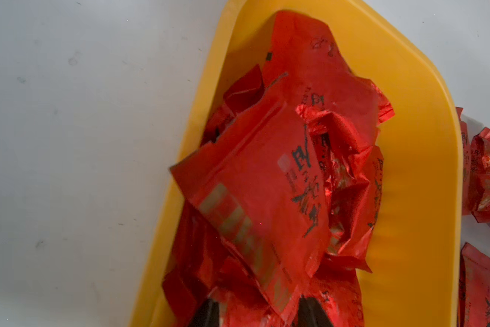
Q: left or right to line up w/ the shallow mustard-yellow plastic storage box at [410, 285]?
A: The shallow mustard-yellow plastic storage box at [410, 285]? right.
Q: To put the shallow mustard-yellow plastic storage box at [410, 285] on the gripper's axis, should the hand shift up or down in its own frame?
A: Go down.
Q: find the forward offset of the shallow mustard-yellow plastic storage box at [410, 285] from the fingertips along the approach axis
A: 4.4 centimetres or so.
